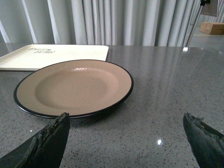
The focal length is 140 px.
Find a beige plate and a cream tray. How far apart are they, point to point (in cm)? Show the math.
Beige plate: pixel (74, 88), depth ≈ 31.3 cm
Cream tray: pixel (52, 56), depth ≈ 54.9 cm
Offset across the image ≈ 19.1 cm
Depth offset = 54.9 - 31.3 = 23.6 cm
Distance = √(offset across the image² + depth offset²) = √(19.1² + 23.6²) = 30.4 cm
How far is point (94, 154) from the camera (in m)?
0.192
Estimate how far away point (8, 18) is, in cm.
69.0
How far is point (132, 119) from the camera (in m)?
0.252
